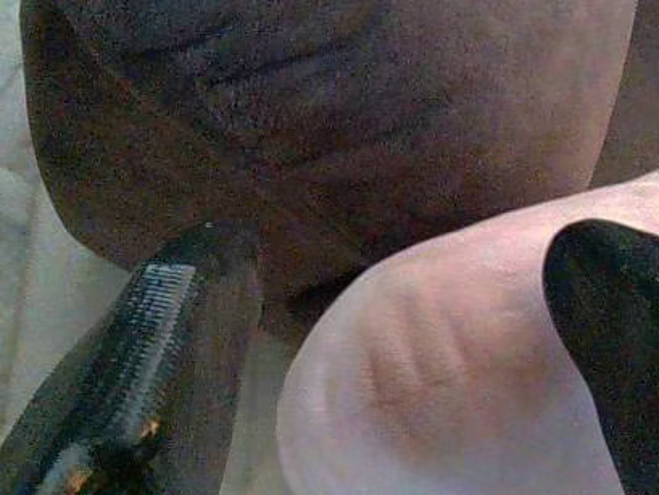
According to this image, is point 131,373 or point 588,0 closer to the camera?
point 131,373

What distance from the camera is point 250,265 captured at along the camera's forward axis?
0.324 feet

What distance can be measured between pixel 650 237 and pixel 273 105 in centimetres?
14.2

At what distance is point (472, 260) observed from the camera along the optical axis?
0.123m

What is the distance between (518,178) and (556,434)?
0.152m

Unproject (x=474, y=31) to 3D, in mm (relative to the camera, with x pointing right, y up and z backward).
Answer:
(47, 70, -205)

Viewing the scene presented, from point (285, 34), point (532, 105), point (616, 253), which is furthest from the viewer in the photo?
point (532, 105)

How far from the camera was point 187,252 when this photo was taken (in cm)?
8.4

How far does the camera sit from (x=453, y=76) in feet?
0.679

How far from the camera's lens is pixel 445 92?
0.683 feet

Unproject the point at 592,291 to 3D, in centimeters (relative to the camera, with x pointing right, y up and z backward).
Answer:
(3.7, -0.6, -8.9)

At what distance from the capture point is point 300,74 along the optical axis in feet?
0.650

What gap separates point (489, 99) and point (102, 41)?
0.126 meters

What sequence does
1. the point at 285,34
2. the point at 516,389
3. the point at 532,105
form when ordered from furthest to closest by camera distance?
1. the point at 532,105
2. the point at 285,34
3. the point at 516,389

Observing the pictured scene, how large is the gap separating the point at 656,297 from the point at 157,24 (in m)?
0.163

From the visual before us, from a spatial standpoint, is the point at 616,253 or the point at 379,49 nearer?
the point at 616,253

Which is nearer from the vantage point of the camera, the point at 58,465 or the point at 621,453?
the point at 58,465

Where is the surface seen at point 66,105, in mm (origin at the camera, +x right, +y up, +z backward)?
(-134, 73, -340)

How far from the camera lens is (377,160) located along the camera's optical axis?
0.728ft

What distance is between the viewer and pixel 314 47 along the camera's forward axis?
19.2 cm

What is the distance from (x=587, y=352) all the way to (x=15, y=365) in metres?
0.693

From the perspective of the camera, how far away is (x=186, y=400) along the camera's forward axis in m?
0.068

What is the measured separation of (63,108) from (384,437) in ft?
0.961
